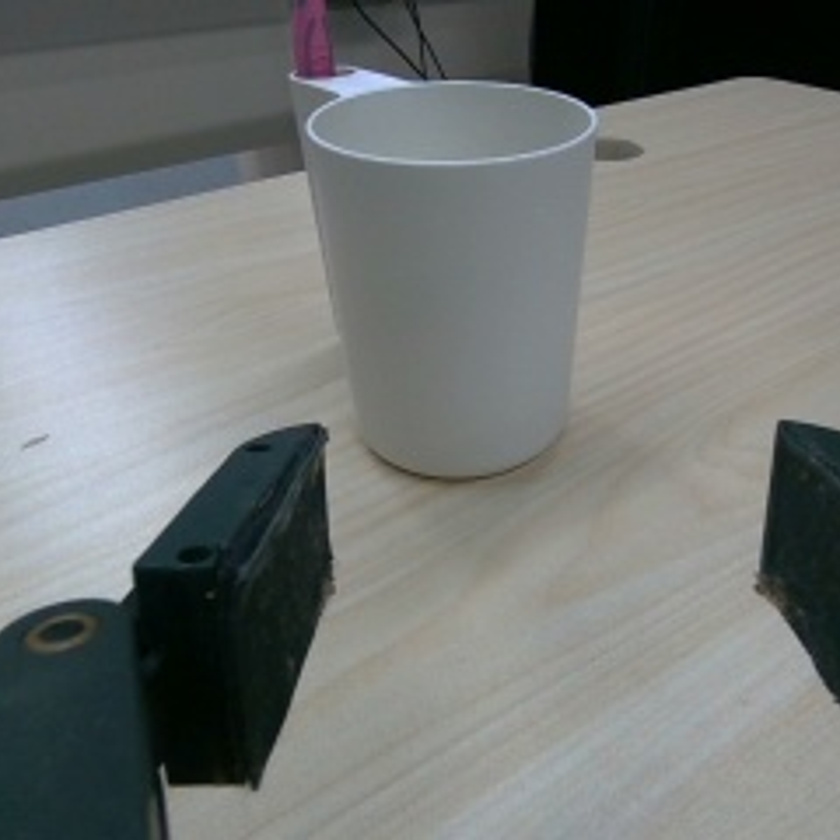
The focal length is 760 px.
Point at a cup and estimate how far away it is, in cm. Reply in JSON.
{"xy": [491, 253], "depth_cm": 18.2}
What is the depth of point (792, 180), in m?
0.44
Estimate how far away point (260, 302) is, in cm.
32.6
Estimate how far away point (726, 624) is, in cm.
18.4
